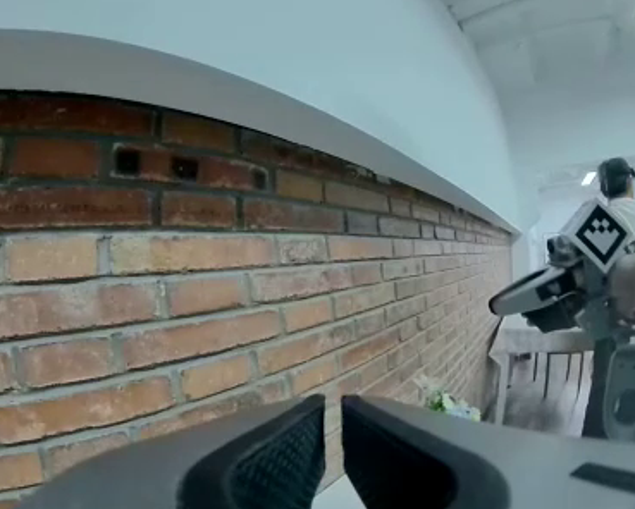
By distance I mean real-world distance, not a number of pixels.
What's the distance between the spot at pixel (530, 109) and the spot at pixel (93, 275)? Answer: About 372.5 cm.
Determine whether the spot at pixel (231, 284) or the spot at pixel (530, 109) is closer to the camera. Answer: The spot at pixel (231, 284).
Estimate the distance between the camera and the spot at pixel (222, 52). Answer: About 22.5 cm.
